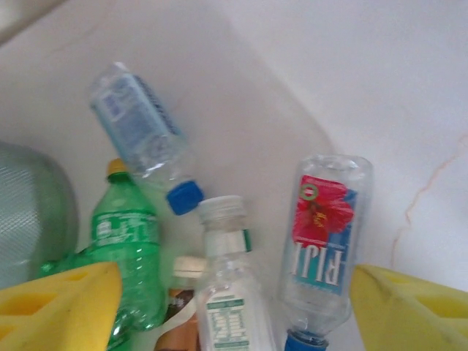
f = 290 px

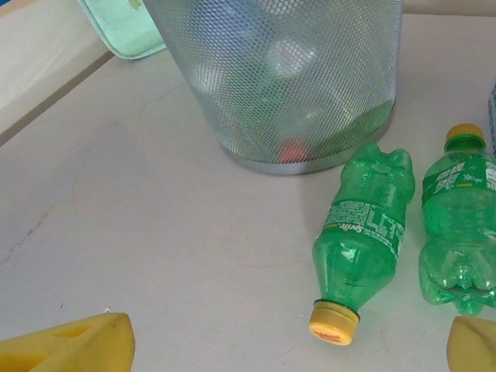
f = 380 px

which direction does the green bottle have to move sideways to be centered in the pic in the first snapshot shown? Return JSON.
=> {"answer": "right"}
